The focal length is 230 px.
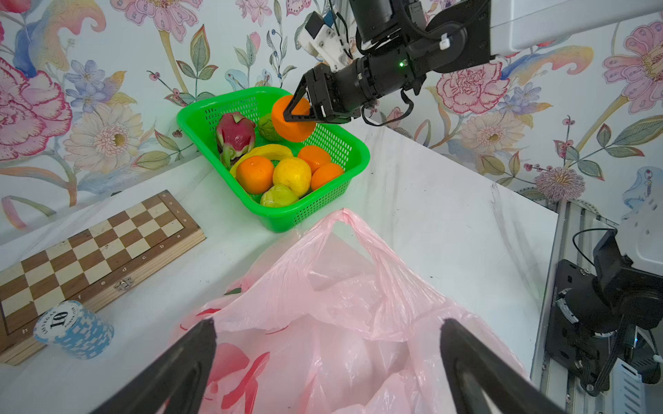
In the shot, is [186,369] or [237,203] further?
[237,203]

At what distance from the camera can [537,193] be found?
1.978ft

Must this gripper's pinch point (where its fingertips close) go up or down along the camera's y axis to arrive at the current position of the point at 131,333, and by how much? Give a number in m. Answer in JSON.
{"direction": "down", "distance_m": 0.113}

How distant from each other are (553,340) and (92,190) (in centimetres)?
84.4

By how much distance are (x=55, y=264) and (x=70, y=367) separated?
13.6 centimetres

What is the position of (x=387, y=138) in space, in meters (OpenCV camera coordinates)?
(0.175, -0.172, 0.680)

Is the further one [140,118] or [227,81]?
[227,81]

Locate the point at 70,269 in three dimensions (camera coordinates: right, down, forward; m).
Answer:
(-0.360, 0.090, 0.325)

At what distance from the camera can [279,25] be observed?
23.84 inches

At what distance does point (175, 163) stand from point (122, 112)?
141 mm

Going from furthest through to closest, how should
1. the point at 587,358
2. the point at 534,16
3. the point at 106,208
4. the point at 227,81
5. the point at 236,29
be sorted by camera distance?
the point at 227,81 > the point at 236,29 > the point at 106,208 > the point at 587,358 > the point at 534,16

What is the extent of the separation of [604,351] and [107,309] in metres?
0.71

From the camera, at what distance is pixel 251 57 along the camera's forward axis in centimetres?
59.6

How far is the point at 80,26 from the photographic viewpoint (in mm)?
362

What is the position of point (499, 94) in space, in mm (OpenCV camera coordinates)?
(414, -242, 562)

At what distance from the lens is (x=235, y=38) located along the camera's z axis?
21.48 inches

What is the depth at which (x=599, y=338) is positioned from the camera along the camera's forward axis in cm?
34.9

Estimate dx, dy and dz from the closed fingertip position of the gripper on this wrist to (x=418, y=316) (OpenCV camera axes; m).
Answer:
(0.096, 0.063, 0.151)

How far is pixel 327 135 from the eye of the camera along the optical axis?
20.65 inches

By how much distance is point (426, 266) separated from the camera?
1.357 ft

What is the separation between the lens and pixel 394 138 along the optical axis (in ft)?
2.24

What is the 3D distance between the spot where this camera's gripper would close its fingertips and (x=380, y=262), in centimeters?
17.1

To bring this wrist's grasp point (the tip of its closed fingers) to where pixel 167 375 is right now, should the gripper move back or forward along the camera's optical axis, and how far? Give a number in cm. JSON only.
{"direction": "back", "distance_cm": 2.6}

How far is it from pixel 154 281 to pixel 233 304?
234mm

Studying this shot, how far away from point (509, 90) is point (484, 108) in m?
0.06

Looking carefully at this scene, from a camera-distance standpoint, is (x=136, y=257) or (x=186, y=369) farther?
(x=136, y=257)

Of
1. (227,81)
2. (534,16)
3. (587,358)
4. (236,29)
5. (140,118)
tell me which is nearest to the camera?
(534,16)
